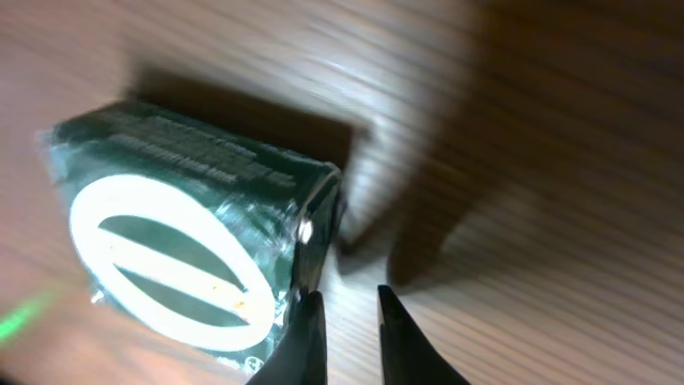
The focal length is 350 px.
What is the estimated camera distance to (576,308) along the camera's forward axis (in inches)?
3.34

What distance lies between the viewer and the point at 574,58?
0.199 ft

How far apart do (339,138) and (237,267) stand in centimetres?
3.7

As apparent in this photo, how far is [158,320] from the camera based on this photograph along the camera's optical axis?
96 millimetres

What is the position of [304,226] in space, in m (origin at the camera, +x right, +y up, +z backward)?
(-0.007, -0.007, -0.072)

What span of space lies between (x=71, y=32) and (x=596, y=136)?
126 mm

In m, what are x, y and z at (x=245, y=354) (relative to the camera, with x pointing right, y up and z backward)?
(-0.025, -0.043, -0.091)

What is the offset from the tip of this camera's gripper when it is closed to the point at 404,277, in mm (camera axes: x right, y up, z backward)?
(19, 11, -2)

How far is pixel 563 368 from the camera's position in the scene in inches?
3.75

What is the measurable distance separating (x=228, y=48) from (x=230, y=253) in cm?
4.6

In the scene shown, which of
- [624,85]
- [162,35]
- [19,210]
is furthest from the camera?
[19,210]

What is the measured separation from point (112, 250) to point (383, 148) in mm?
72

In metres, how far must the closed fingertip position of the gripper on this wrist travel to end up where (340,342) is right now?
0.03

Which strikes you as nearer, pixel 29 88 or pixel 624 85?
pixel 624 85

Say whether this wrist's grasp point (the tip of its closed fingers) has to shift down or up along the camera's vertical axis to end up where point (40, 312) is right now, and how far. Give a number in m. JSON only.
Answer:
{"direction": "down", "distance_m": 0.032}

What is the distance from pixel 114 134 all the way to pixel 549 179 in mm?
95

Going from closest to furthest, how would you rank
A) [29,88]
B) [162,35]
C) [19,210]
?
[162,35]
[29,88]
[19,210]

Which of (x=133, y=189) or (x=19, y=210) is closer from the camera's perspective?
(x=133, y=189)

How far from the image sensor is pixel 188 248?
0.253 ft

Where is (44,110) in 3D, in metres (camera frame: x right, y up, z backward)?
(-0.092, 0.025, -0.108)

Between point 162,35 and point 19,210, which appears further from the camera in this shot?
point 19,210

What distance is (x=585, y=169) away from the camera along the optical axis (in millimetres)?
69

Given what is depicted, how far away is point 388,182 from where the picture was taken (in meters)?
0.08

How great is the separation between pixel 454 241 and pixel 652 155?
42 mm

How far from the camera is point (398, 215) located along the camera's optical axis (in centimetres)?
8.8

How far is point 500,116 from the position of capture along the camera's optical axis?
0.226ft

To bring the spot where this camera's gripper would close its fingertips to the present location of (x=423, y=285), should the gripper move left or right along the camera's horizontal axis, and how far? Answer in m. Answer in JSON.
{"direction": "right", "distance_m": 0.024}
